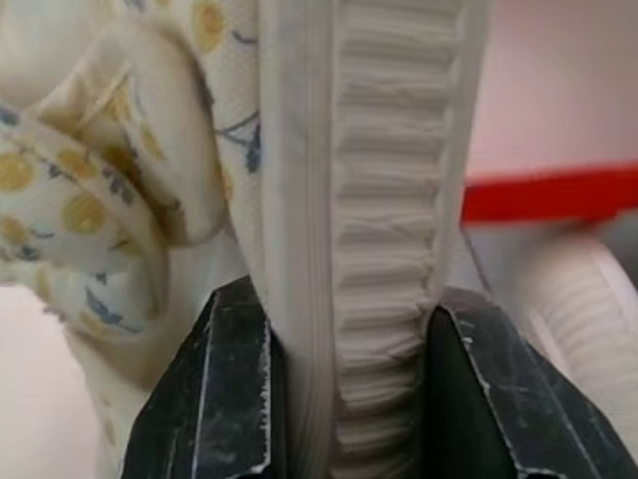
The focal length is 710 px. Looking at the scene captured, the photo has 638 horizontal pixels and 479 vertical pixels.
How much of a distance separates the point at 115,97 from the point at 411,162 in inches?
2.02

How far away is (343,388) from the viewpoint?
72 mm

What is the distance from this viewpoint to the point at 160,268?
105mm

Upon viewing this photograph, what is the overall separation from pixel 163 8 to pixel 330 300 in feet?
0.120

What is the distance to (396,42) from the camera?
62mm

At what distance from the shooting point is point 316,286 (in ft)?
0.222

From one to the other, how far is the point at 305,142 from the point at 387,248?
0.044ft

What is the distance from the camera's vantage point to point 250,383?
0.062 metres

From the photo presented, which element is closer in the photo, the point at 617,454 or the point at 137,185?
the point at 617,454

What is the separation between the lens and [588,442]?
2.42 inches

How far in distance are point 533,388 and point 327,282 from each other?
0.069 ft

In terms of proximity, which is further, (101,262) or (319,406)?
(101,262)

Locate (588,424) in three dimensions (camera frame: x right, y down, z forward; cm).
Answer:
(2.4, 1.6, 6.3)

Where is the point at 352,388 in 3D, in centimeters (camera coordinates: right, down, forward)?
(0.3, 1.5, 7.2)

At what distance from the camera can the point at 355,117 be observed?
62mm

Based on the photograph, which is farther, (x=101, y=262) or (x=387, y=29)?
(x=101, y=262)

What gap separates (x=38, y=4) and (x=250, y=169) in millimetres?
71

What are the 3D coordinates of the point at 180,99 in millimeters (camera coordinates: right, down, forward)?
(-16, -16, 80)

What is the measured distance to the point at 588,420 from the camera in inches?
2.49

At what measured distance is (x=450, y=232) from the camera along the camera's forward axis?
0.070 m
